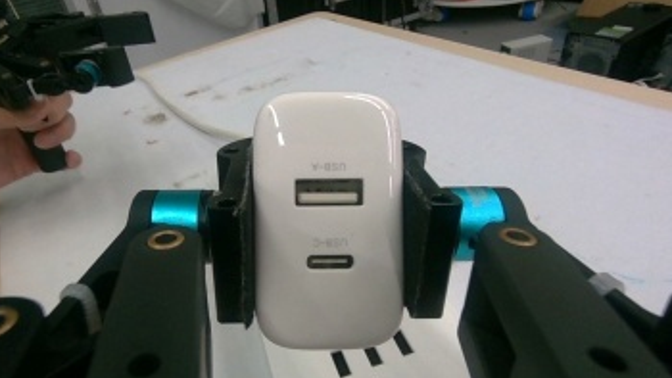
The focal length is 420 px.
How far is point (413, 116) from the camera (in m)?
0.39
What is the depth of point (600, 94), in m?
0.37
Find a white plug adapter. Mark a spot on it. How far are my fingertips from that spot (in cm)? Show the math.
Where the fingertips would meet: pixel (317, 219), depth ≈ 11.2 cm
White plug adapter: pixel (327, 144), depth ≈ 9.7 cm
Ahead = object depth - fingertip depth = 9.7 - 11.2 = -1.5 cm
Right of the fingertips ≈ 0.1 cm
Down from the fingertips ≈ -1.8 cm
Straight-line distance = sqrt(ahead^2 + right^2 + down^2) = sqrt((-1.5)^2 + 0.1^2 + (-1.8)^2) = 2.3 cm
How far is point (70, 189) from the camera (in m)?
0.37
